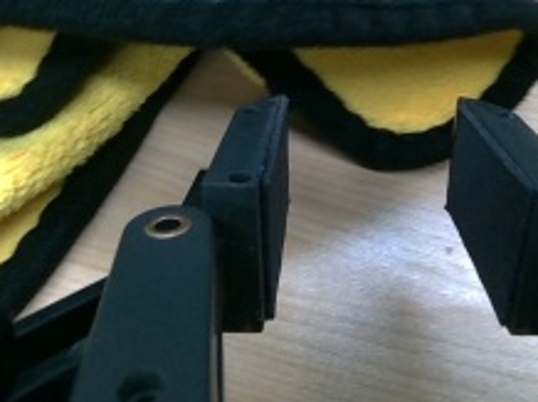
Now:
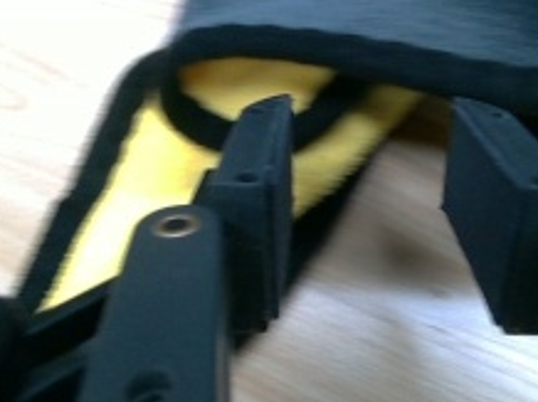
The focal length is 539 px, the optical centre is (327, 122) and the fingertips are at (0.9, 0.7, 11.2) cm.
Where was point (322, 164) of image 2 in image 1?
[69, 133]
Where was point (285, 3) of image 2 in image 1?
out of view
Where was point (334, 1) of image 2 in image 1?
out of view
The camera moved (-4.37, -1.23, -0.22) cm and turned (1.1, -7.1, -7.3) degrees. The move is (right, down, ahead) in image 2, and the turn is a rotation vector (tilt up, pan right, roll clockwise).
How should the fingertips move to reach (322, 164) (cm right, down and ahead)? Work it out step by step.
In image 1: (69, 133)
Lens distortion: small
Corrected for the turn = (69, 133) rotated by (-1.1, 7.1, 7.3) degrees = (147, 115)
Parallax in x = 147 - 322 = -175 px
Pixels from centre = 147 - 327 = -180 px
Depth = (focal length * move right - pixels from centre * move ahead) / parallax = (539 * (-4.37) - (-180) * (-0.22)) / (-175) = (-2355.43 - 39.6) / (-175) = -2395.03 / (-175) = 13.7 cm
Right of the camera = (x - centre x) * depth / focal length = (322 - 327) * 13.7 / 539 = -0.1 cm
Down from the camera = (y - centre y) * depth / focal length = (164 - 122) * 13.7 / 539 = 1.1 cm
Offset = (right, down, depth) - fingertips = (-0.1, 1.1, 13.7) - (0.9, 0.7, 11.2) = (-1.0, 0.4, 2.5) cm
Between the fingers? no
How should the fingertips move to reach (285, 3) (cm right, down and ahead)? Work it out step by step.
In image 1: out of view, so can't triangulate
Depth: about 13.7 cm
Right of the camera = (x - centre x) * depth / focal length = (285 - 327) * 13.7 / 539 = -1.1 cm
Down from the camera = (y - centre y) * depth / focal length = (3 - 122) * 13.7 / 539 = -3.0 cm
Offset = (right, down, depth) - fingertips = (-1.1, -3.0, 13.7) - (0.9, 0.7, 11.2) = (-2.0, -3.7, 2.5) cm
Between the fingers? no
